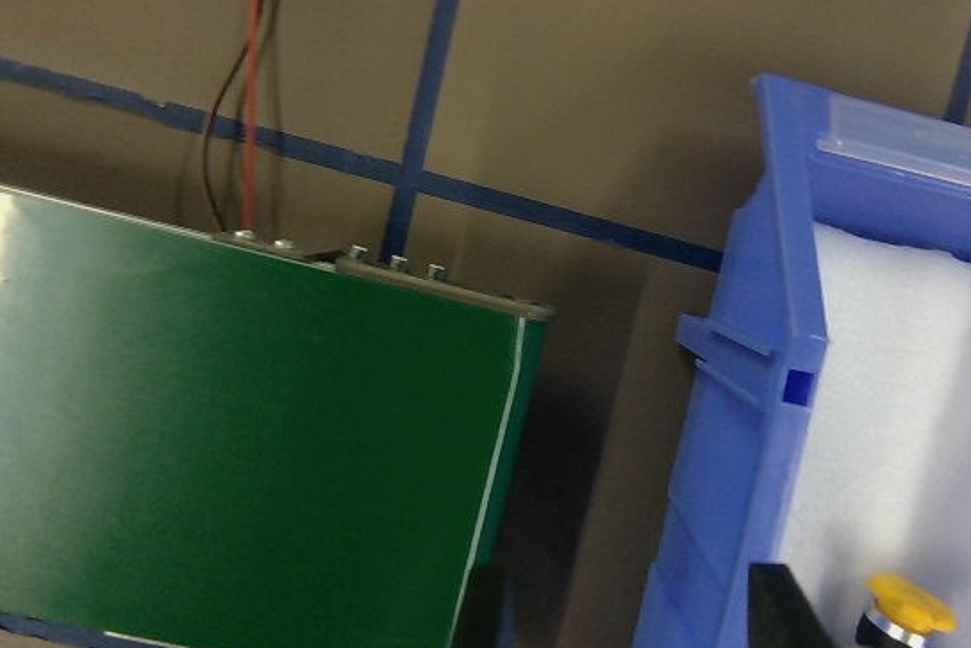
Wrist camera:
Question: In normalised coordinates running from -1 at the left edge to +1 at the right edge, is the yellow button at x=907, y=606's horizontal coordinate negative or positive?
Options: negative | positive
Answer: positive

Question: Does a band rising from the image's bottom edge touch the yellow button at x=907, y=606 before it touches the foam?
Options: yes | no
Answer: yes

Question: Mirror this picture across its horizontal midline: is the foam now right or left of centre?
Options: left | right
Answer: right

